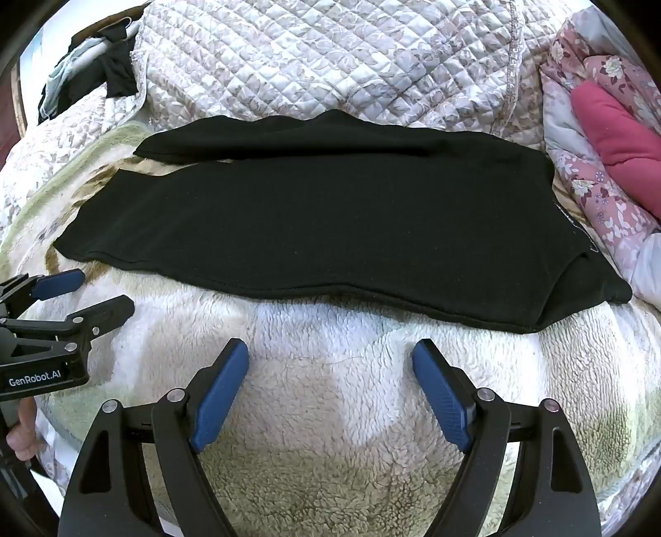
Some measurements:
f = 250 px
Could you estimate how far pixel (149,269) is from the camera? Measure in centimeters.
14.2 cm.
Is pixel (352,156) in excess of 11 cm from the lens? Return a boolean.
True
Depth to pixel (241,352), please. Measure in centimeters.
10.1 cm.
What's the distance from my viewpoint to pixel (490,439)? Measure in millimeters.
49 mm.
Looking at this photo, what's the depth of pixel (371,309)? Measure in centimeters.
13.0 cm.
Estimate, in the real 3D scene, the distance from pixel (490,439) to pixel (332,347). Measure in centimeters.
8.1 cm.
